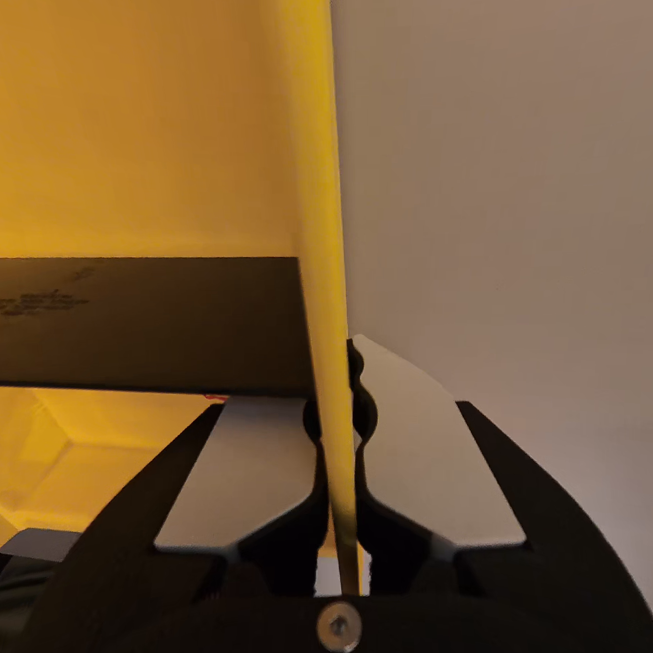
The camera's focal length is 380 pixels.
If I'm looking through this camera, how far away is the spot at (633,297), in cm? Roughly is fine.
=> 14 centimeters.
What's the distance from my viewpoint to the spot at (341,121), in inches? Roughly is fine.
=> 5 inches.
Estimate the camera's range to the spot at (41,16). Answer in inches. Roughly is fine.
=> 5 inches.
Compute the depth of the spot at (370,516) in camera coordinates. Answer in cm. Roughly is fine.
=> 7 centimeters.
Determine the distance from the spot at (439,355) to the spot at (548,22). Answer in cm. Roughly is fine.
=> 11 centimeters.
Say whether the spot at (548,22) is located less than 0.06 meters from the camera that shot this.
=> No.
